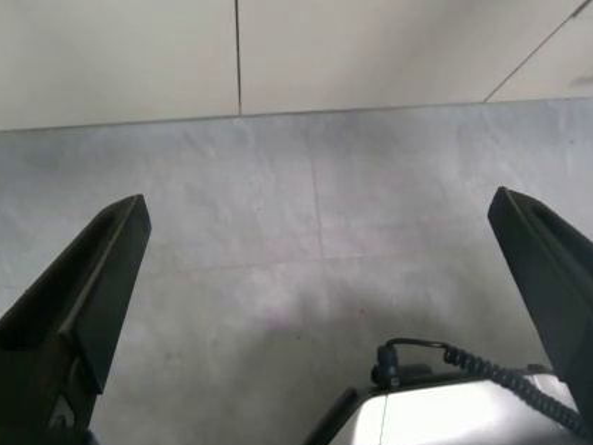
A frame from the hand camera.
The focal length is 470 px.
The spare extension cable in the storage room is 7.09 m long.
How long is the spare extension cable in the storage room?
The spare extension cable is 7.09 m long.
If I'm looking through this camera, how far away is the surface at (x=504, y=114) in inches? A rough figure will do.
34
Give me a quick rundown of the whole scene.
The camera looks down at a grey tiled floor with pale, flat panels along the top of the view. Two dark gripper fingers come in from the left and right edges. A white and black piece of equipment with a coiled cable sits at the bottom right.
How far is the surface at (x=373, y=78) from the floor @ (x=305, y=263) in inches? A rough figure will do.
12
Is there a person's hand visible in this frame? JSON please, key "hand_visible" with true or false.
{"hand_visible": false}
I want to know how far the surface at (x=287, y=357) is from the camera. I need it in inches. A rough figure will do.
28
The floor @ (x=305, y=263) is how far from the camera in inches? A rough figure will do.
30
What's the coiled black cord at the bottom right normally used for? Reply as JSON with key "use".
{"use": "carrying power or signals to a device while being able to stretch and retract"}
